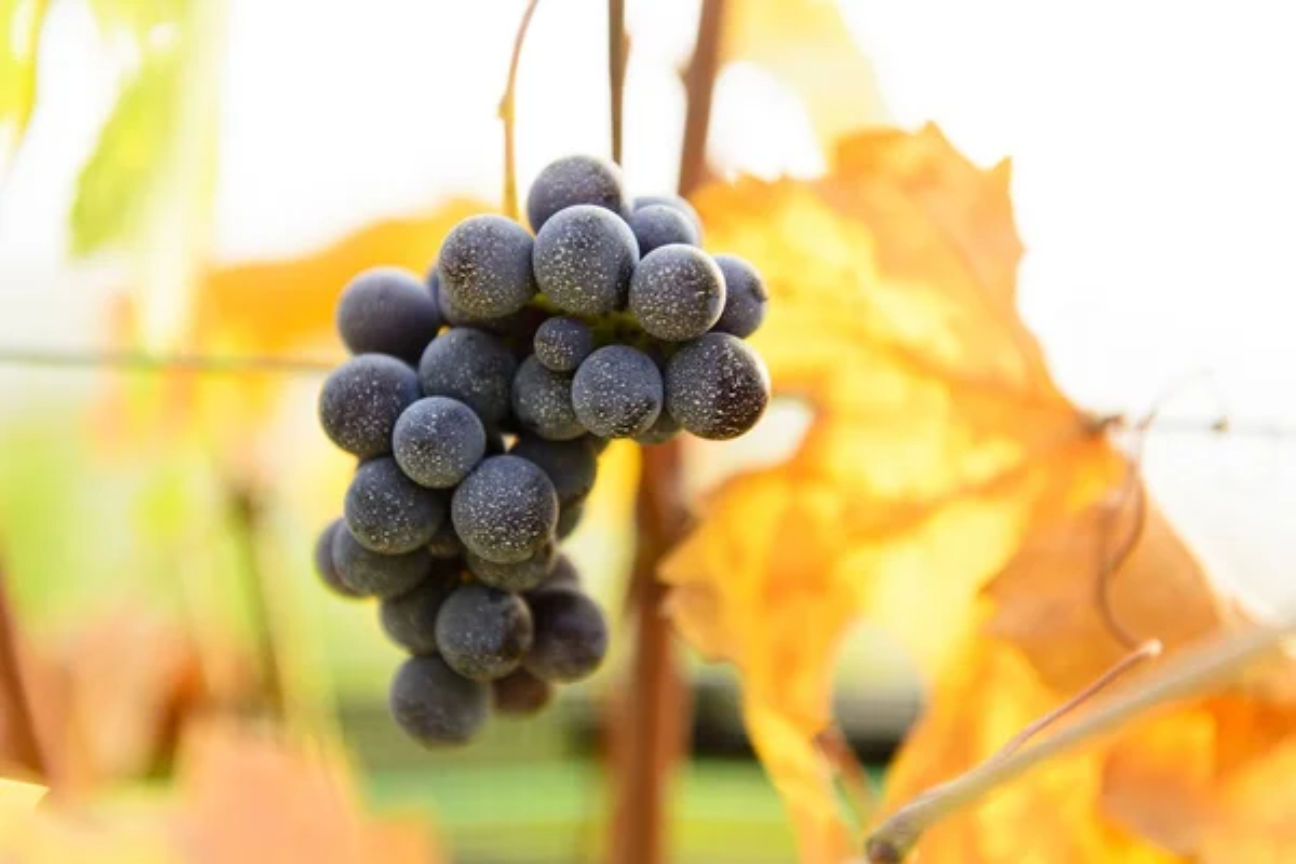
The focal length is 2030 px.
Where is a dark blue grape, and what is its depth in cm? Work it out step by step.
Pixel: (586, 260)
Endpoints: (579, 206), (590, 314)
Size in pixels = √((590 − 579)² + (314 − 206)²) = 109 px
Actual size ≈ 1.4 cm
Depth = focal length × actual size ÷ size in pixels = 2030 × 1.4 ÷ 109 = 26.1 cm
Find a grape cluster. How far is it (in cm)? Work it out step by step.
Pixel: (519, 428)
Endpoints: (394, 718), (636, 199)
Size in pixels = √((636 − 394)² + (718 − 199)²) = 573 px
Actual size ≈ 7.8 cm
Depth = focal length × actual size ÷ size in pixels = 2030 × 7.8 ÷ 573 = 27.6 cm
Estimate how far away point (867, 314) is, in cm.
33.1
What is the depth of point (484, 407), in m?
0.281
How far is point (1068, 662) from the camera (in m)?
0.310
